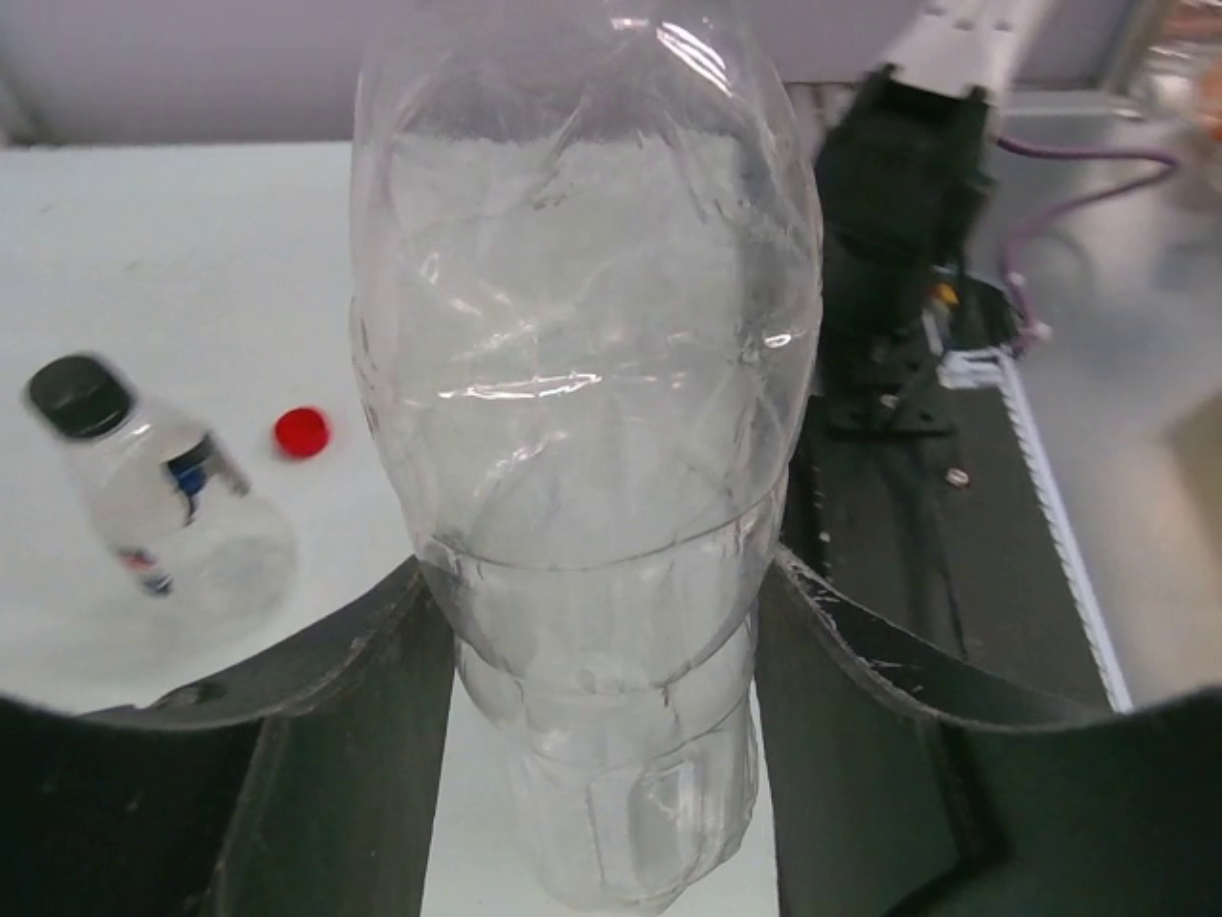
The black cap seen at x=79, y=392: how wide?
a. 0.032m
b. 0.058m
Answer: a.
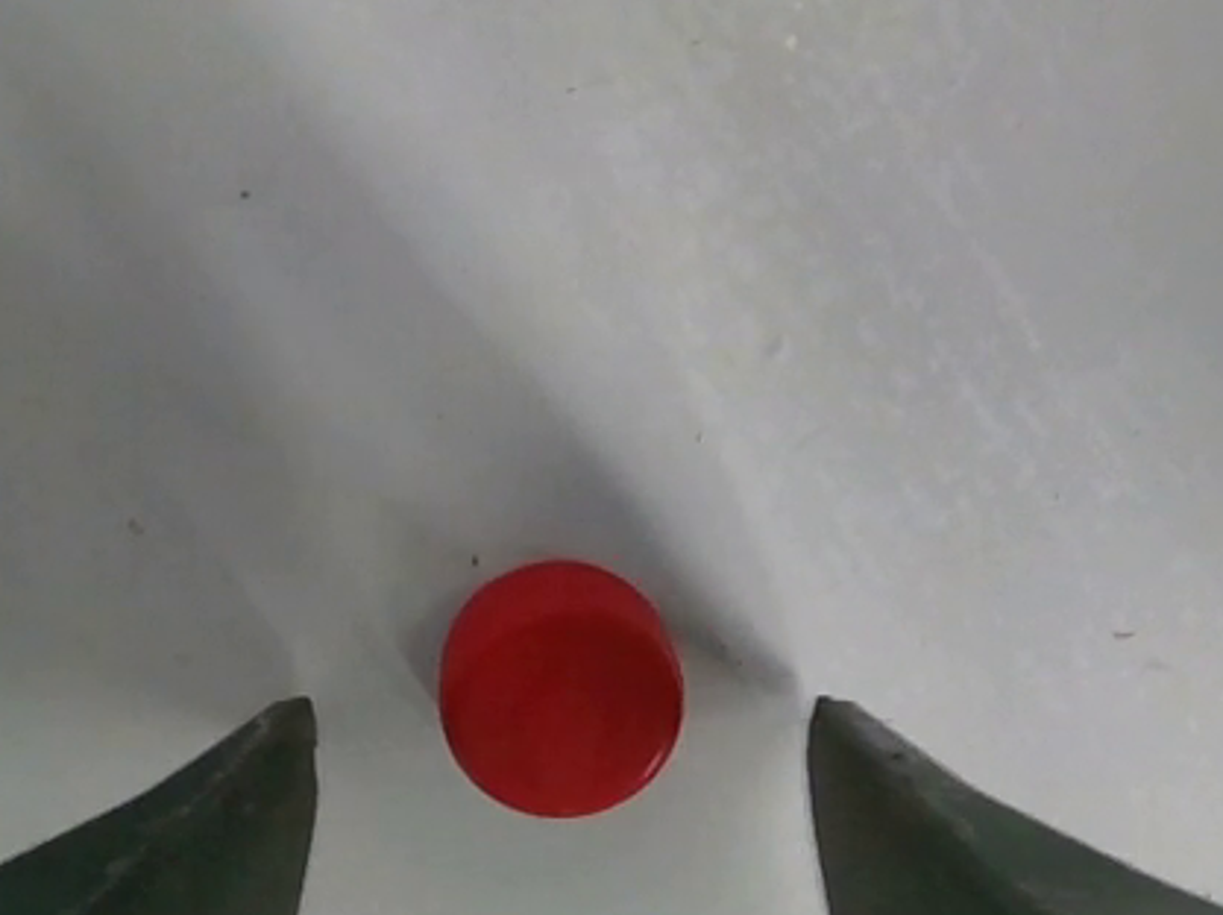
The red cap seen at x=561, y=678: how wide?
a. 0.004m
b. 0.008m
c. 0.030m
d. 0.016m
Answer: c.
